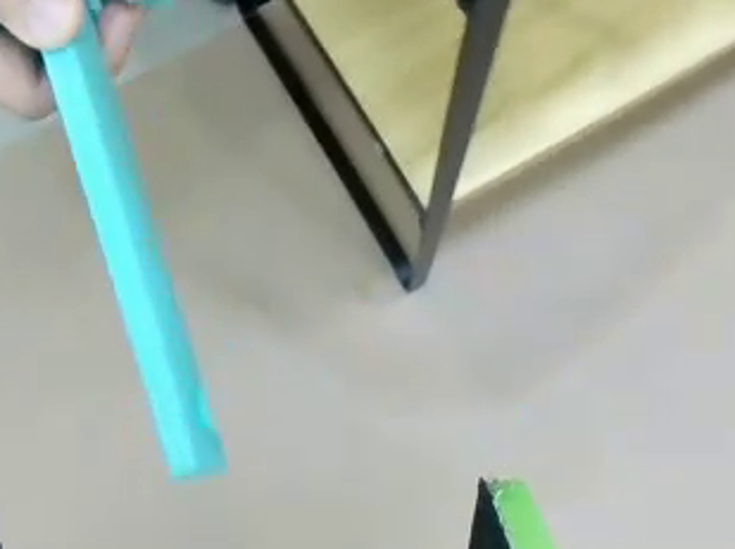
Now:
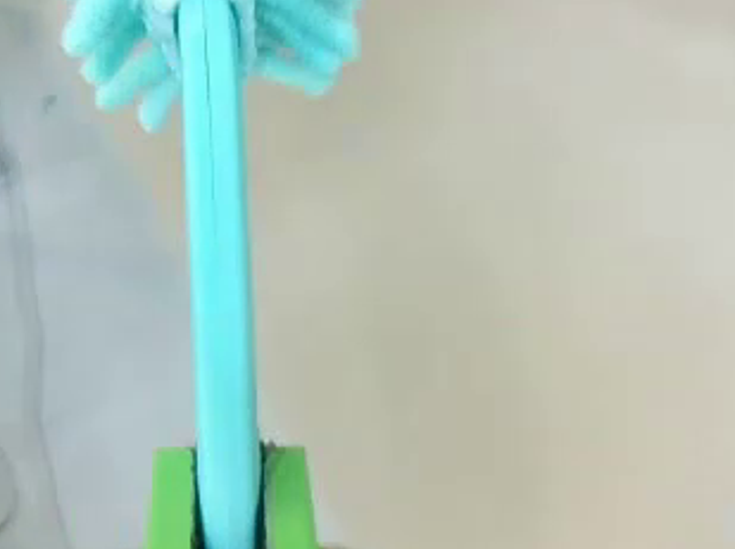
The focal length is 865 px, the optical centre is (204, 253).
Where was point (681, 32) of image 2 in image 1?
[369, 407]
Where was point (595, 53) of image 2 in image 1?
[273, 427]
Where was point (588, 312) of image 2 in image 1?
out of view
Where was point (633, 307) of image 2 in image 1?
out of view
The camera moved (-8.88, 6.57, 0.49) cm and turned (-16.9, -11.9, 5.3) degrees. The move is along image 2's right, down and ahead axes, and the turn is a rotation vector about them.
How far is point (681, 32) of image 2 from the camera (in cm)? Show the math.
Match in image 1: (369, 407)
Lens distortion: too large to triangulate
Depth ~ 44.1 cm
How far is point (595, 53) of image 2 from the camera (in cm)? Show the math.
Match in image 1: (273, 427)
Lens distortion: too large to triangulate
Depth ~ 46.2 cm
